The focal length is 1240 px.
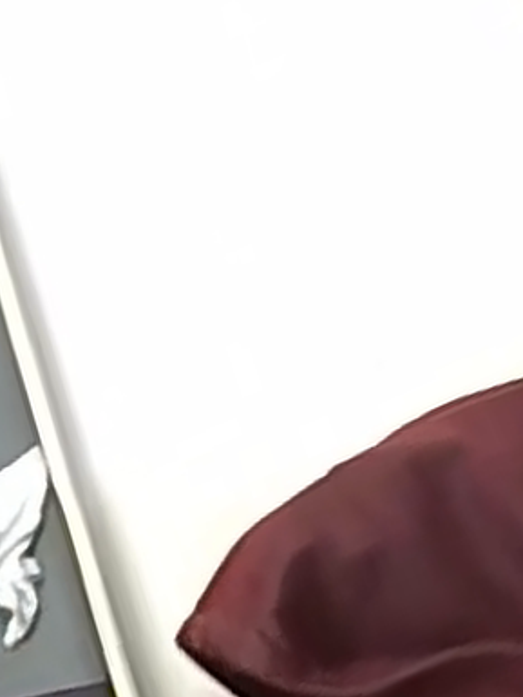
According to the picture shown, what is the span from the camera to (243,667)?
21.7cm

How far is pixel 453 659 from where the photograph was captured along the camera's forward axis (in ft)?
0.73

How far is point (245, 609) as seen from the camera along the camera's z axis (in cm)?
22.5

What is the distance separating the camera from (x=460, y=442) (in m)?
0.24

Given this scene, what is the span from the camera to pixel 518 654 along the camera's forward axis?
0.22m

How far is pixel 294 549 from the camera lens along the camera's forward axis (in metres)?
0.23
